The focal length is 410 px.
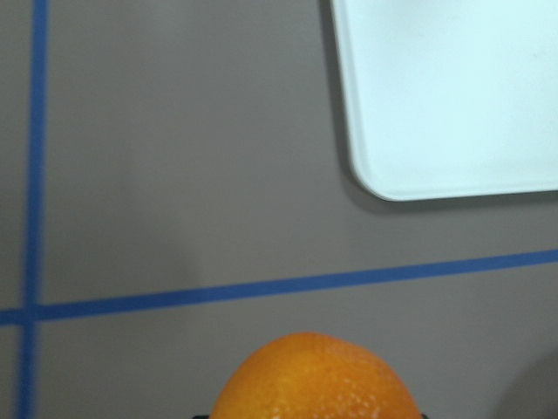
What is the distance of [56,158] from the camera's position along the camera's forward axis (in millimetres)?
267

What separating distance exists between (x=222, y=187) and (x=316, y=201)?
0.222ft

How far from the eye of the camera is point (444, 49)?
34.6 cm

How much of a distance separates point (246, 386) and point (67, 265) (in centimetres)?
15.7

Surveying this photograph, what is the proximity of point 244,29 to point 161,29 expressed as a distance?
0.205 ft

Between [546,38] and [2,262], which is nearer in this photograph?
[2,262]

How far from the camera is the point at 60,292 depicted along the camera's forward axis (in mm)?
249

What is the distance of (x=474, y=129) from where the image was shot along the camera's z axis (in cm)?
33.1

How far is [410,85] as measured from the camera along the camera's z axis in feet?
1.079

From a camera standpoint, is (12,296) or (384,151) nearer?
(12,296)

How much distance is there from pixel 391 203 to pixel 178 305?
16.8 centimetres

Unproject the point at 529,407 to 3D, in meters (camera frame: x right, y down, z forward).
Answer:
(0.178, 0.139, 0.287)

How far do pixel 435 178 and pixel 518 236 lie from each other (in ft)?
0.265

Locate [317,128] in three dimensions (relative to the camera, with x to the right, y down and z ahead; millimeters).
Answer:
(29, -63, 307)

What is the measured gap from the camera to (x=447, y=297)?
29.5 centimetres

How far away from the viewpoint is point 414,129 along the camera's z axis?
0.320 m

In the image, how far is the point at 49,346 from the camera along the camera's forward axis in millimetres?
241

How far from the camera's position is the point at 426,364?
281 millimetres

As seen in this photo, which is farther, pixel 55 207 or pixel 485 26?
pixel 485 26

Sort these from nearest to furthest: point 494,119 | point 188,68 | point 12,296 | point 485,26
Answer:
point 12,296, point 188,68, point 494,119, point 485,26

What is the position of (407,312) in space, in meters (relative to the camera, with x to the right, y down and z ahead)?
(0.091, 0.072, 0.287)

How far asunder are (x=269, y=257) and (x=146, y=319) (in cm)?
8.8

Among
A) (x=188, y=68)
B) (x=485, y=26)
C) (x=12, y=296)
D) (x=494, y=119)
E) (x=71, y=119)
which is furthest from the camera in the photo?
(x=485, y=26)
